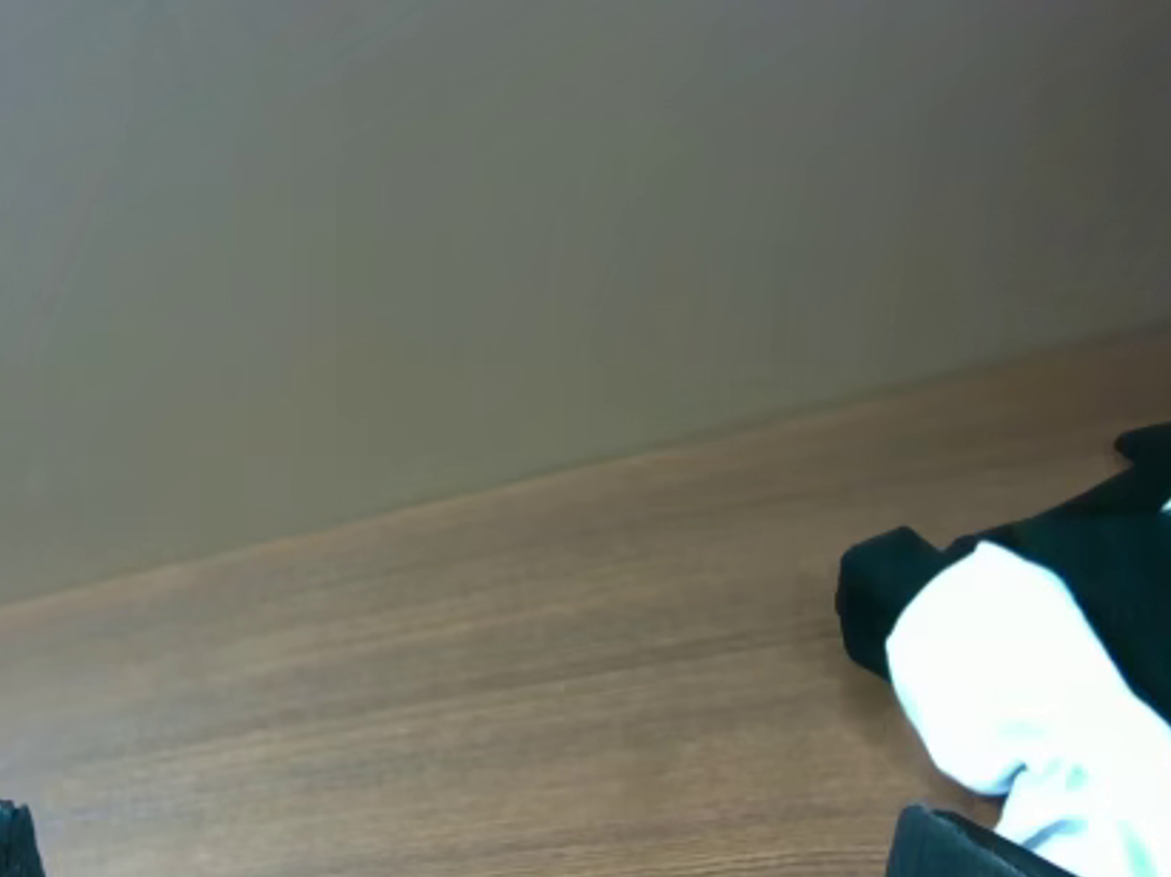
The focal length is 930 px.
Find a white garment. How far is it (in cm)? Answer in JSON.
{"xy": [1038, 730], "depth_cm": 28.3}
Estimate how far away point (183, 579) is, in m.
0.671
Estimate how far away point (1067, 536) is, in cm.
37.3
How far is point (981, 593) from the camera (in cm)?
32.5
